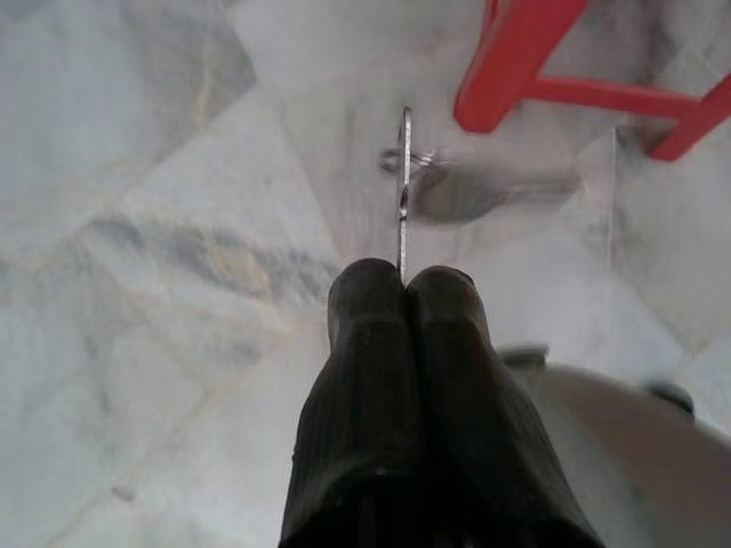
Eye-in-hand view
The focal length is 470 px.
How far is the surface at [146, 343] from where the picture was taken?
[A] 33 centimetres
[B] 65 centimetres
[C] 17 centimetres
[B] 65 centimetres
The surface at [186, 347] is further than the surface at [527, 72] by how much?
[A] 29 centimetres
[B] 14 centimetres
[B] 14 centimetres
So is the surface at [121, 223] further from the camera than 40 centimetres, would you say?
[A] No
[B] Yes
[B] Yes
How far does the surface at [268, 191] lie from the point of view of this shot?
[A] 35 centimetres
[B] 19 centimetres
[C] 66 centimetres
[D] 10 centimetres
[C] 66 centimetres
